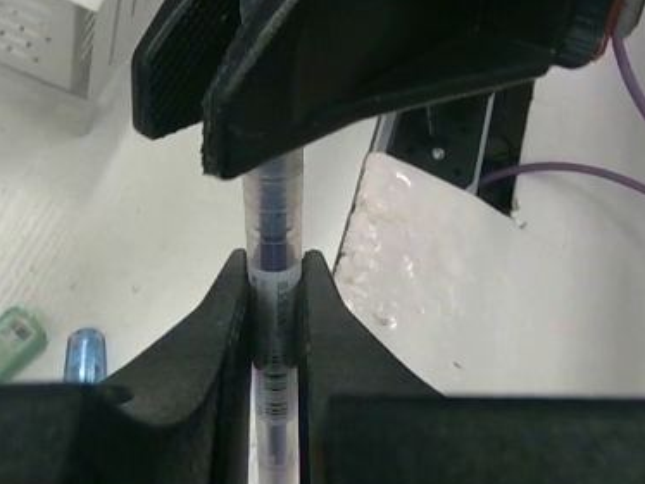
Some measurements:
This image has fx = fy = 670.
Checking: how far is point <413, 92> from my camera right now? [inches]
4.9 inches
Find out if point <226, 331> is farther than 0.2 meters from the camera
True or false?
false
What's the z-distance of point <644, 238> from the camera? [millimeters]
570 millimeters
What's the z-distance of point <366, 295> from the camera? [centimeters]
45.5 centimeters
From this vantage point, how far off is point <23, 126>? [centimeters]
41.4 centimeters
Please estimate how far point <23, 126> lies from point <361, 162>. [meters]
0.232 meters
